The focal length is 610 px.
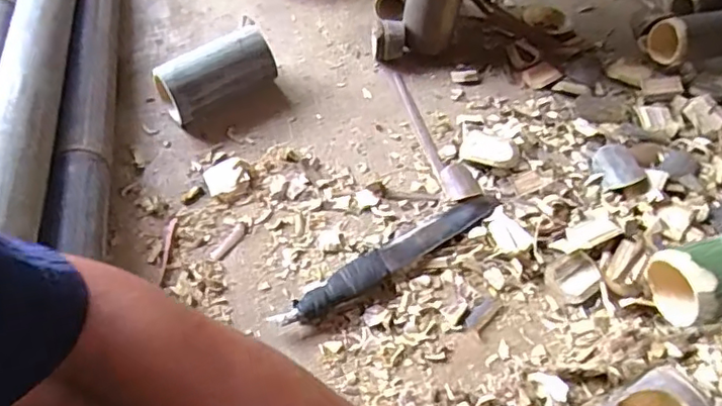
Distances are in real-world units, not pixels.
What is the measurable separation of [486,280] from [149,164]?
1.391 ft

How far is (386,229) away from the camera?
677 mm

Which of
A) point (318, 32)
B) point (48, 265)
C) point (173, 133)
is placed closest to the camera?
point (48, 265)

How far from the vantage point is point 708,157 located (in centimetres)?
71.8

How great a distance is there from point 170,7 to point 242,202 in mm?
397

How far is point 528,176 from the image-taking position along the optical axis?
0.704m

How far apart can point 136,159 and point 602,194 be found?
0.555 m

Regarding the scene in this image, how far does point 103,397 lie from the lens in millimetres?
251

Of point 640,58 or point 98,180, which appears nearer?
point 98,180

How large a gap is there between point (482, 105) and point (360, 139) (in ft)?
0.558

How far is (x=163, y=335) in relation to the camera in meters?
0.255

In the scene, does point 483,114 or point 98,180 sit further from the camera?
point 483,114

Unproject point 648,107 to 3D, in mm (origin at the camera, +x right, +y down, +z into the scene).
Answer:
(365, -121, 769)

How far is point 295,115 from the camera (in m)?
0.781

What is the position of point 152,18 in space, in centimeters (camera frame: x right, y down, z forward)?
(-31.0, -27.4, 90.0)

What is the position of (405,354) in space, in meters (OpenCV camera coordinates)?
(0.044, 0.149, 0.595)

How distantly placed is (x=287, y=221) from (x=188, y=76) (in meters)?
0.225

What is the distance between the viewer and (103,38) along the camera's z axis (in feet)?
2.623

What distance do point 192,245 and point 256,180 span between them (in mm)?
108

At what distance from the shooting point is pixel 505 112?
0.781 meters

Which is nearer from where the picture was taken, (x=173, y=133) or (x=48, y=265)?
(x=48, y=265)

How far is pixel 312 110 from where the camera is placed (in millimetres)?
793

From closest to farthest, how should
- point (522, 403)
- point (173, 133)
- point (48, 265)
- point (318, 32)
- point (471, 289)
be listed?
point (48, 265), point (522, 403), point (471, 289), point (173, 133), point (318, 32)
